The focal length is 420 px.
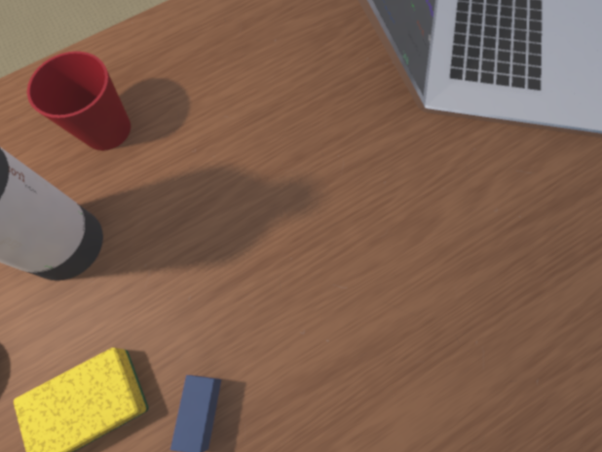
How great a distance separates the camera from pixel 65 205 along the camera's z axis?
415 mm

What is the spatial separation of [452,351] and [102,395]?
0.344 metres

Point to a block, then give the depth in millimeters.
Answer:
(196, 414), 382 millimeters

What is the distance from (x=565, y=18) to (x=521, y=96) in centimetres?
14.5

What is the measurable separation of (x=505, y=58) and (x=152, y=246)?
49.3 cm

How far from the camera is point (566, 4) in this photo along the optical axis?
0.558 metres

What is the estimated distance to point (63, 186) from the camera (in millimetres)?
508

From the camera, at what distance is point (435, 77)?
0.526m

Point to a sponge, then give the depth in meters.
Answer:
[80, 406], 0.390 meters

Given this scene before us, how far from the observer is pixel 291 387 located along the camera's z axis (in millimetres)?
417

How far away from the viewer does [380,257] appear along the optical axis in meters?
0.459

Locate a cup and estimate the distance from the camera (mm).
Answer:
(76,91), 503 mm

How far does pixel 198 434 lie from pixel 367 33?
1.723ft

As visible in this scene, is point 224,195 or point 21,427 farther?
point 224,195

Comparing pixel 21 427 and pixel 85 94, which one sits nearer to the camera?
pixel 21 427

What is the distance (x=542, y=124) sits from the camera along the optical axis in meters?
0.497

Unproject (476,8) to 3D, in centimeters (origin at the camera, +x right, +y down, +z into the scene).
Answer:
(23.7, -29.3, 56.1)

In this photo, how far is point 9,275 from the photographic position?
1.546 ft

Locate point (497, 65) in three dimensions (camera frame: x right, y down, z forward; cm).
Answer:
(24.9, -20.3, 52.7)
